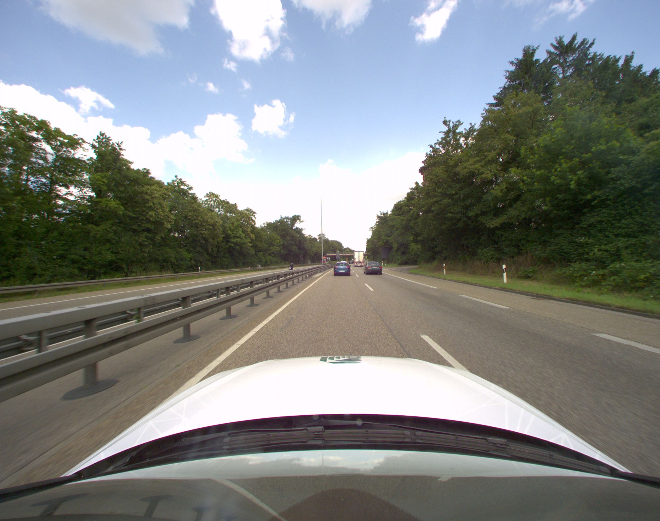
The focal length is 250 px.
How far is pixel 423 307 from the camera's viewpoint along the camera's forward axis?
27.1 ft

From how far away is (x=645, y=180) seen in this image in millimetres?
9511

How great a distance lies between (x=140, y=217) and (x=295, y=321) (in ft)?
83.3

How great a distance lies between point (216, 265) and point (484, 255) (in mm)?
37312

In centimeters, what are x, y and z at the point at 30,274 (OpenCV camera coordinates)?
(-1901, 89, 1664)

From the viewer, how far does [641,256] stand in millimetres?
9775

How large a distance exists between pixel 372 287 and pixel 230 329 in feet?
31.5

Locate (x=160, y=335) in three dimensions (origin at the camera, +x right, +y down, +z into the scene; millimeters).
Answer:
(-2687, 1174, 4094)

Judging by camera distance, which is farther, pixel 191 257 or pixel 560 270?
pixel 191 257

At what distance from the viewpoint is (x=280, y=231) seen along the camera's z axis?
255 feet

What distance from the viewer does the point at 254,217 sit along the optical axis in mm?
58326

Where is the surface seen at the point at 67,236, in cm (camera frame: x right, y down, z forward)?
(-1910, -170, 1902)

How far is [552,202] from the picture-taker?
1286 centimetres

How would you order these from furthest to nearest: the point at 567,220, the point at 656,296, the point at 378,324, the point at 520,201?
the point at 520,201, the point at 567,220, the point at 656,296, the point at 378,324

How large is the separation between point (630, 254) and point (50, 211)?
111 ft

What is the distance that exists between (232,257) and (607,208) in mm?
45870

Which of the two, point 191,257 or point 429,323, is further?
point 191,257

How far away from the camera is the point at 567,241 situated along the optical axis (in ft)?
41.8

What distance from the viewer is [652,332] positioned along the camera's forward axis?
504cm

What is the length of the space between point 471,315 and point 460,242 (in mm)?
20711

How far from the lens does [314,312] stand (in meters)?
7.66

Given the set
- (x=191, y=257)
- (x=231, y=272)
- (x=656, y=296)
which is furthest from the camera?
(x=231, y=272)
